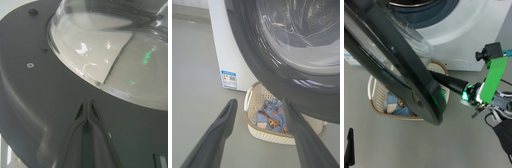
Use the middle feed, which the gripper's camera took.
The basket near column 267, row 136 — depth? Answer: 14.8 in
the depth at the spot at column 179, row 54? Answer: 30.4 in
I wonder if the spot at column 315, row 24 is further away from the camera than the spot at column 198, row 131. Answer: No
